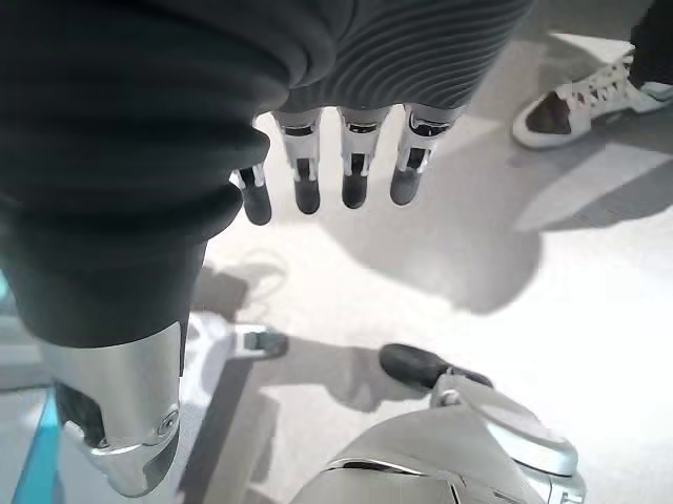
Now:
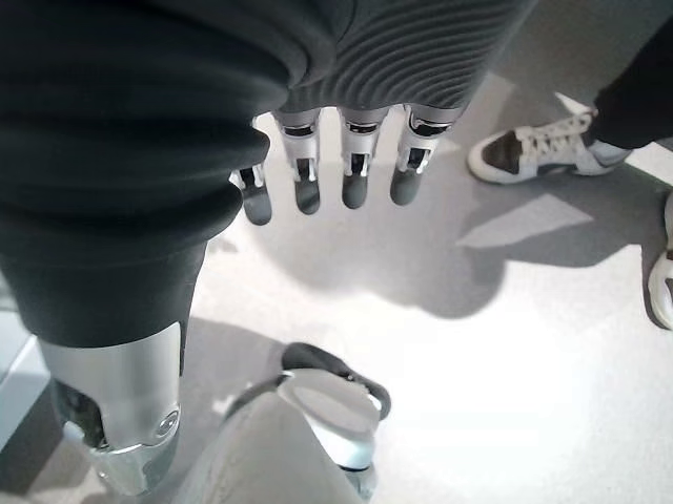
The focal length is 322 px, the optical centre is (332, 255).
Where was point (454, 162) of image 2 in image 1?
[497, 137]
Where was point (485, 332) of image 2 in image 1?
[575, 299]
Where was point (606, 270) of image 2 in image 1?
out of view
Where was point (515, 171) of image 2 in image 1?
[568, 131]
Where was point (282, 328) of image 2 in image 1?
[371, 334]
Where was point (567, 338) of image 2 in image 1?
[668, 287]
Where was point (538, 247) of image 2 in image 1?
[613, 200]
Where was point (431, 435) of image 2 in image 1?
[542, 410]
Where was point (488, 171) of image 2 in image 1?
[538, 138]
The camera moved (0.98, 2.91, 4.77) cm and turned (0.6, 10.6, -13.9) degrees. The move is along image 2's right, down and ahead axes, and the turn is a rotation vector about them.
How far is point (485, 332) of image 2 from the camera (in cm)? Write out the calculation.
Same point in image 1: (575, 299)
Lens distortion: small
With the camera's turn undone = (575, 299) rotated by (-0.6, -10.6, 13.9) degrees = (478, 342)
Disparity in y = 342 - 332 = 10 px
Pixels from centre = 342 - 255 = 87 px
Depth = (focal length · move down - pixels from centre · move ahead) / disparity = (322 · 2.91 - 87 · 4.77) / 10 = (937.02 - 414.99) / 10 = 522.03 / 10 = 52.2 cm
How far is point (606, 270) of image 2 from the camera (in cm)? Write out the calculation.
Same point in image 1: out of view, so can't triangulate
Depth ≈ 52.1 cm
